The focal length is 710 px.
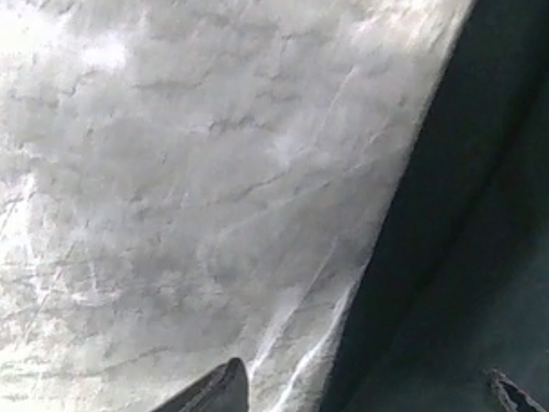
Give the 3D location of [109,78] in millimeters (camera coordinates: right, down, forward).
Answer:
(-27, -21, 129)

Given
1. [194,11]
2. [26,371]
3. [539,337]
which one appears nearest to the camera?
[194,11]

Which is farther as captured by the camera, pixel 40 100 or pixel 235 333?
pixel 235 333

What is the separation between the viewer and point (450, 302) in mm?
164

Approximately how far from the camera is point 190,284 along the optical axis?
0.153 meters

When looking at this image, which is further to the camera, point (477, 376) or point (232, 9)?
point (477, 376)

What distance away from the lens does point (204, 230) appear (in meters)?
0.148

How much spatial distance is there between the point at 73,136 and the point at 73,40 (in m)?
0.016

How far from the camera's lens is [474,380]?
6.82 inches

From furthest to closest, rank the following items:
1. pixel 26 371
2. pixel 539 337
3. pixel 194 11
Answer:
pixel 539 337 > pixel 26 371 > pixel 194 11

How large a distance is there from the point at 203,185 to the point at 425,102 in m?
0.048

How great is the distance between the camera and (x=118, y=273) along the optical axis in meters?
0.147

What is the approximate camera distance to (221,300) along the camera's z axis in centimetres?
15.7

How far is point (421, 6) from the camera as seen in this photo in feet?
0.450

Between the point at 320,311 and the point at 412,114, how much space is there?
0.051 meters

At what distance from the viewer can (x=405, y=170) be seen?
153 millimetres

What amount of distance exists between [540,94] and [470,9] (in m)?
0.024

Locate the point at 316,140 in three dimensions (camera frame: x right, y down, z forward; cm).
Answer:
(0.9, -1.3, 14.5)

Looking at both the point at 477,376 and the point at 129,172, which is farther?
the point at 477,376

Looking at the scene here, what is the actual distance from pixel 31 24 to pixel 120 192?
0.105 ft

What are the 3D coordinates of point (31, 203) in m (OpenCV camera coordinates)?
(-0.043, 0.000, 0.136)

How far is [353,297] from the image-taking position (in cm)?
16.7
